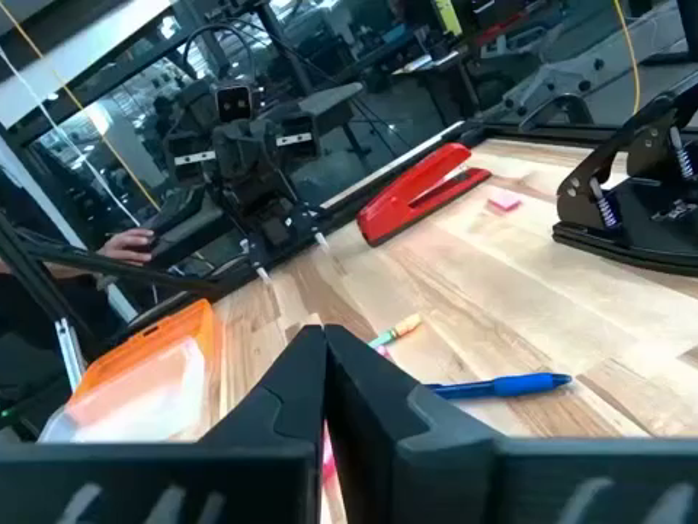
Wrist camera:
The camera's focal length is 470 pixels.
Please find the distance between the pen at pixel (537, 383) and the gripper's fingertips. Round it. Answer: 9 inches from the fingertips.
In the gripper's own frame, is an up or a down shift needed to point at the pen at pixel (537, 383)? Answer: Shift down.
